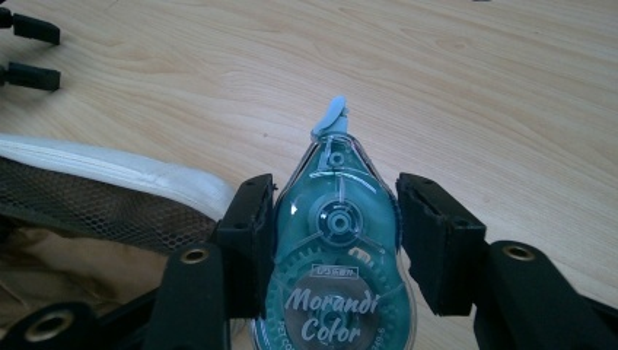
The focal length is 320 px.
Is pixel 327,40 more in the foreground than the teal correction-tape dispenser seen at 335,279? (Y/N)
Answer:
N
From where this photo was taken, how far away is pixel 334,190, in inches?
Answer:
3.2 inches
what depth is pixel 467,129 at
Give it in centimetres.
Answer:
27.4 centimetres
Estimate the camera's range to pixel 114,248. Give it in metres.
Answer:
0.241 metres
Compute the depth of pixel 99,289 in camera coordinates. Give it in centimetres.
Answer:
23.2 centimetres
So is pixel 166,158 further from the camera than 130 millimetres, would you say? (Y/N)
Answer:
Y
